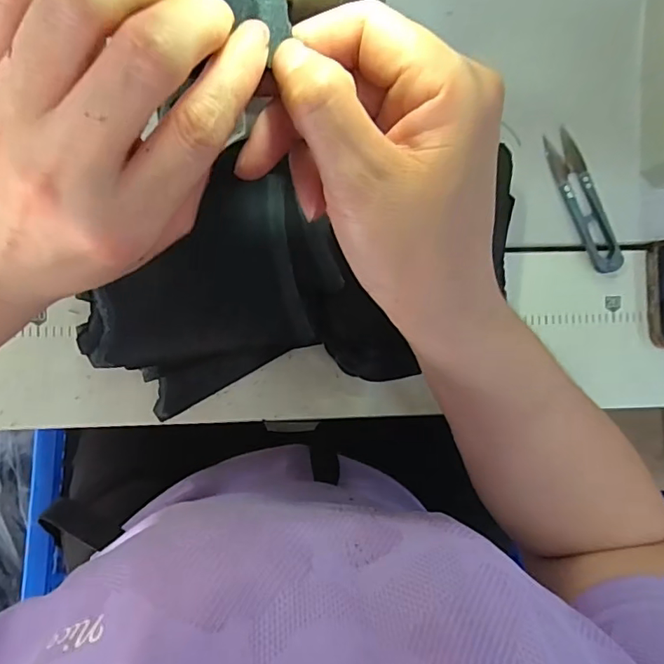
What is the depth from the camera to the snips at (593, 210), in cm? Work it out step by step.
Opposite edges: (560, 128), (617, 271)
True size across the line of sight ≈ 10.7 cm
Size in pixels = √((617 - 560)² + (271 - 128)²) = 154 px
Focal length ≈ 510 px
Depth = focal length · true size / size in pixels = 510 · 10.7 / 154 = 35.4 cm
